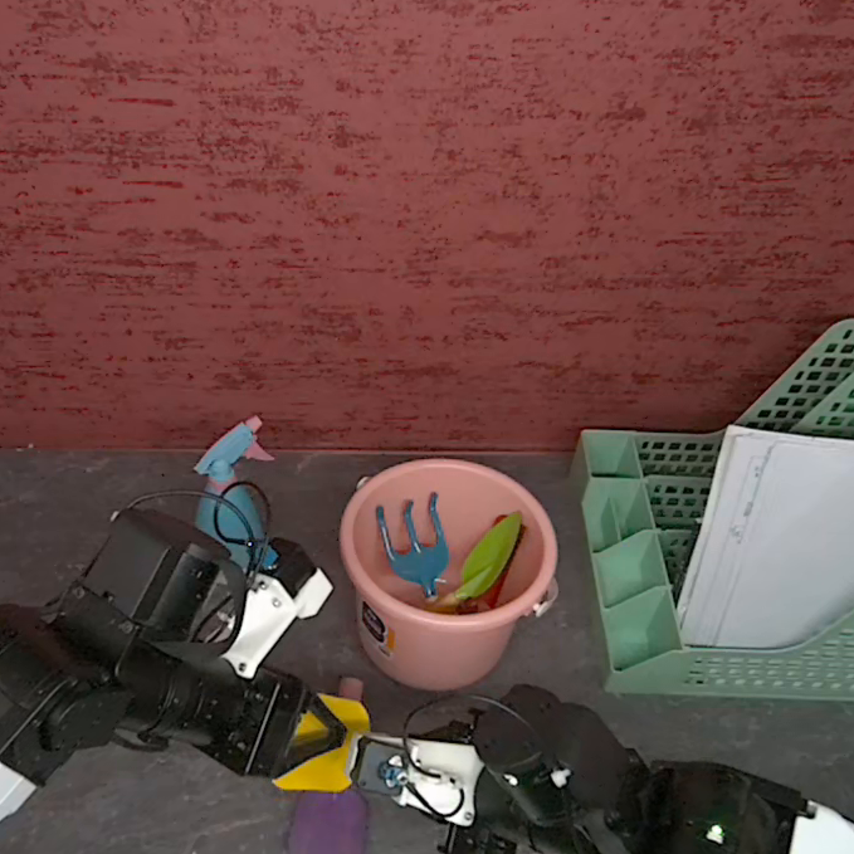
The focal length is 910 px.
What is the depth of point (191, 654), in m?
0.549
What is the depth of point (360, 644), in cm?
101.4
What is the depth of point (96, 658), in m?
0.494
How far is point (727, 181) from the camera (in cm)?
96.6
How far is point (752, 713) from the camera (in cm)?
99.4
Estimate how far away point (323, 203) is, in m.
0.976
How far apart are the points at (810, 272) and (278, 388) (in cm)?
64.4
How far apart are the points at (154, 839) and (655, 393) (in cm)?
82.7
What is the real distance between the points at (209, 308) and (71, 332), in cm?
17.9
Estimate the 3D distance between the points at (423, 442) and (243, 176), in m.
0.451
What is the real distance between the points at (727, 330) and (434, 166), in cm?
43.6
